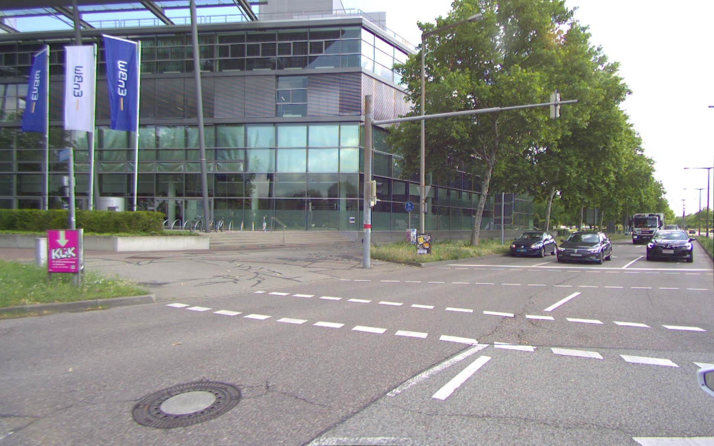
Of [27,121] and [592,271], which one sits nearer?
[592,271]

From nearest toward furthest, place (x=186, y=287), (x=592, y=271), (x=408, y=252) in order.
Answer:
(x=186, y=287) < (x=592, y=271) < (x=408, y=252)

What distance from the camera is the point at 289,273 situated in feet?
38.0

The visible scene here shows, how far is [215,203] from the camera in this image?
32.3 m

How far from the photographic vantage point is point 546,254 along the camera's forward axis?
68.3 feet

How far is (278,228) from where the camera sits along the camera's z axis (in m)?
29.4

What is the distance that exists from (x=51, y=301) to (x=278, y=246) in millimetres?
14476

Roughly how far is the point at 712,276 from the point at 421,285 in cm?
1015

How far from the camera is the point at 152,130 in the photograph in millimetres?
20137

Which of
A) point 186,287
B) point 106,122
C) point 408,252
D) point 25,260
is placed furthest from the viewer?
point 106,122

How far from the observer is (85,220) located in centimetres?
1894

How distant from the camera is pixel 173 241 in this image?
18.1 meters

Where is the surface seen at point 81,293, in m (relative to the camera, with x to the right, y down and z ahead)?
(-5.36, 1.26, 7.06)

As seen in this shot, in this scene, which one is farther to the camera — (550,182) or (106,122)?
(550,182)

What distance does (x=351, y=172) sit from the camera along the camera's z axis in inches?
1168

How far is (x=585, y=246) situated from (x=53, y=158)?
49344 millimetres

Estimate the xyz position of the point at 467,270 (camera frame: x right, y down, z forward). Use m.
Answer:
(3.93, 1.55, 13.31)

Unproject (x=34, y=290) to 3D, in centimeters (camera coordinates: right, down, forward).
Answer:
(-633, 121, 711)

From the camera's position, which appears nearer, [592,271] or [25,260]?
[25,260]

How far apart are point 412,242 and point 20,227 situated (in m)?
21.0

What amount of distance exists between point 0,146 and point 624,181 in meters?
64.5

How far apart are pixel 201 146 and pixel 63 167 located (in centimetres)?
1307

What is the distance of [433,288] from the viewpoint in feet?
30.8
